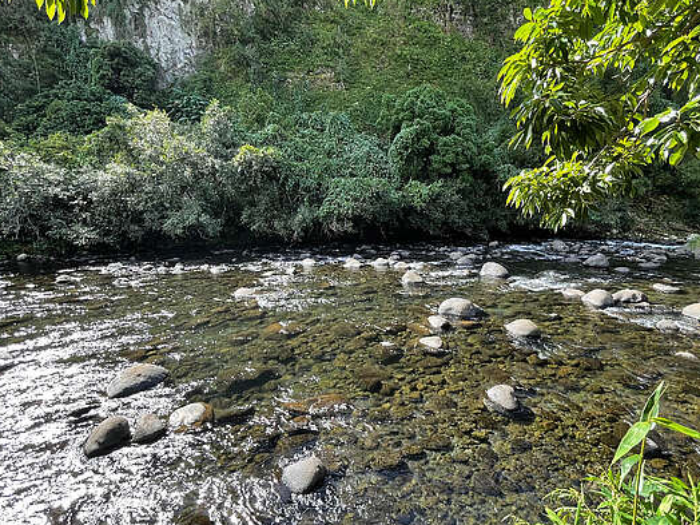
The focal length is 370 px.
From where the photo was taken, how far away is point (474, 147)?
13178mm

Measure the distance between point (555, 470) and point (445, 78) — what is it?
25.1 meters

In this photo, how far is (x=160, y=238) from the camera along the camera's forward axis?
48.2 ft

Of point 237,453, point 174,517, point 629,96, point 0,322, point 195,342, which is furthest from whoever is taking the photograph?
point 0,322

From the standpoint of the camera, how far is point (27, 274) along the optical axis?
1113cm

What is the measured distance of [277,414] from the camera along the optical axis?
3.74 meters

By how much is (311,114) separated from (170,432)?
1723cm

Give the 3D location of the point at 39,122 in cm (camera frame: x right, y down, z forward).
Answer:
(-1508, -680, 2041)

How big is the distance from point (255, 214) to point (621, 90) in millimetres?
12464

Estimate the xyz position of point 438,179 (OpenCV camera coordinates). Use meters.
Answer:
(3.24, -2.90, 13.18)

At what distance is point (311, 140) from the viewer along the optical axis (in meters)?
15.5

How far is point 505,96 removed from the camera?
7.89ft

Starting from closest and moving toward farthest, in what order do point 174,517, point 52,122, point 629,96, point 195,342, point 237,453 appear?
point 629,96 < point 174,517 < point 237,453 < point 195,342 < point 52,122

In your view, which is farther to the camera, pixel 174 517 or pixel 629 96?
pixel 174 517

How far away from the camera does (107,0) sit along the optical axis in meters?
26.6

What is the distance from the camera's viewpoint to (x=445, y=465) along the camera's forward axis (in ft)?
9.40

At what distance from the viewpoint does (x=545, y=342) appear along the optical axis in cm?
500

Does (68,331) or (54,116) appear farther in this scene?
(54,116)

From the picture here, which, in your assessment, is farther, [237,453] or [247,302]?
[247,302]

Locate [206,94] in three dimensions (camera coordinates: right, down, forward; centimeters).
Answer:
(-822, -978, 2345)

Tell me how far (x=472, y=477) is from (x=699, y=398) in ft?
8.83

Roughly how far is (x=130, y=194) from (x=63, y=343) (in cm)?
864

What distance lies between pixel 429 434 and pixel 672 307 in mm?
5604
